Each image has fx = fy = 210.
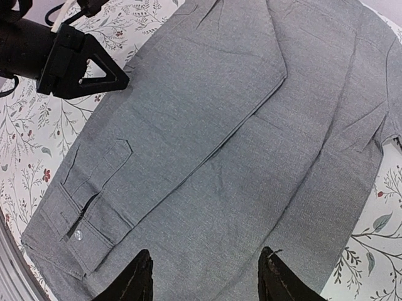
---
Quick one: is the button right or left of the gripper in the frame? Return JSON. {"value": "left"}
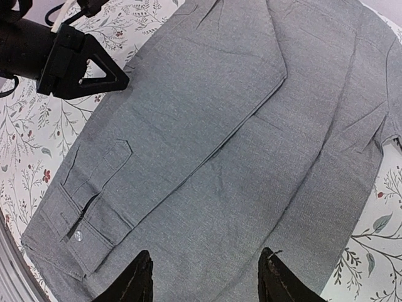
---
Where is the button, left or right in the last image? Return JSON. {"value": "left"}
